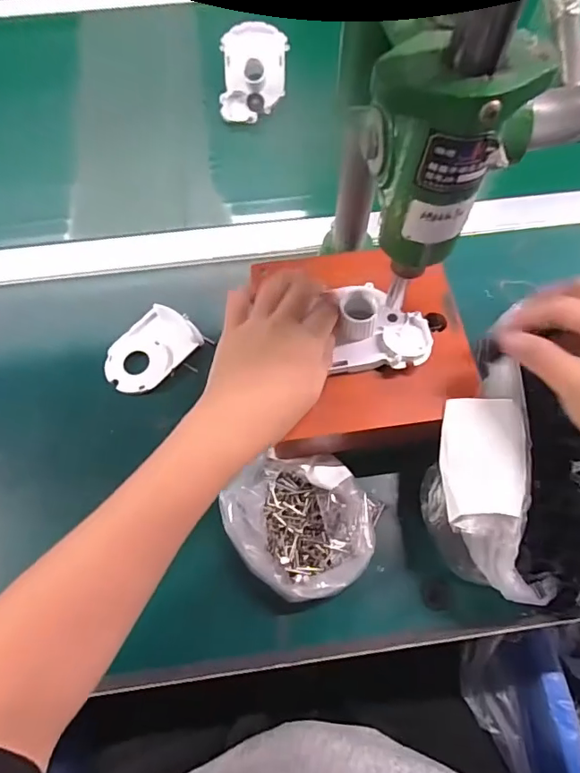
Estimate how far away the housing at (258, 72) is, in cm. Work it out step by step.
Edges: (254, 21), (254, 123)
Real size: about 11.4 cm
Size in pixels = 123 - 21 = 102 px
Focal length: about 500 px
Distance from the camera = focal length * real size / size in pixels = 500 * 11.4 / 102 = 55.9 cm
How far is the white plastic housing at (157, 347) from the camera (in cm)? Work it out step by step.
Edges: (113, 386), (187, 317)
Real size: about 8.8 cm
Size in pixels = sqrt((187 - 113)^2 + (386 - 317)^2) = 101 px
Distance from the camera = focal length * real size / size in pixels = 500 * 8.8 / 101 = 43.6 cm
